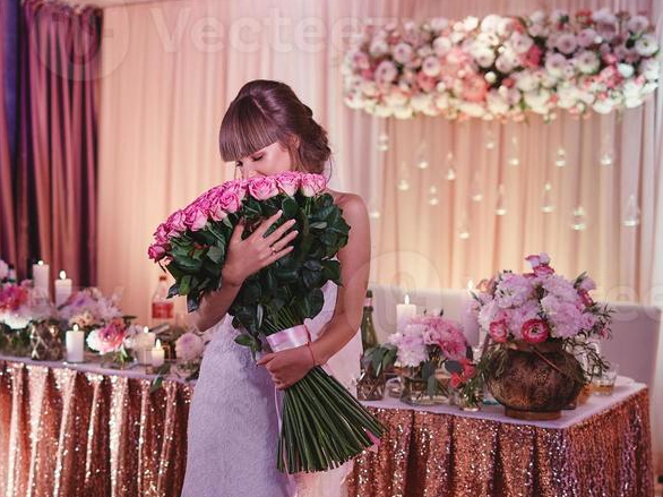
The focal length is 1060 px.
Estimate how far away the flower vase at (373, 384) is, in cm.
326.4
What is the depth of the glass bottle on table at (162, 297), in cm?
436.7
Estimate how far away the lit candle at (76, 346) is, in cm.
398.0
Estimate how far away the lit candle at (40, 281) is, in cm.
437.9
